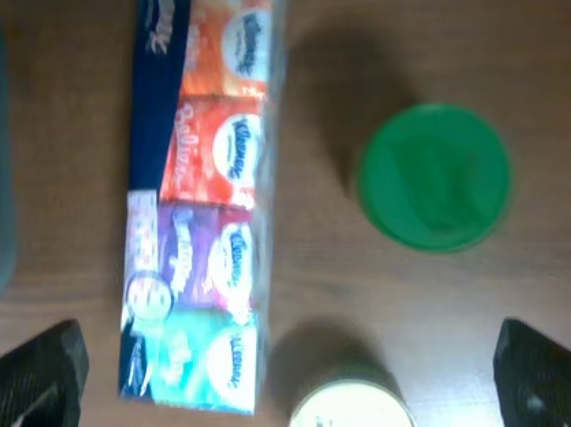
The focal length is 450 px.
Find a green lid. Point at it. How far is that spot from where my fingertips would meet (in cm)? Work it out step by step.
Where the fingertips would meet: pixel (292, 342), depth ≈ 9.5 cm
Green lid: pixel (436, 166), depth ≈ 19.5 cm
Forward = object depth − fingertip depth = 19.5 − 9.5 = 10.0 cm
Right of the fingertips ≈ 6.3 cm
Down from the fingertips ≈ -4.1 cm
Distance = √(forward² + right² + down²) = √(10.0² + 6.3² + (-4.1)²) = 12.5 cm
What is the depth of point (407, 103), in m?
0.278
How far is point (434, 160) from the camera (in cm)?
19.5
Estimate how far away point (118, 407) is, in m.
0.288
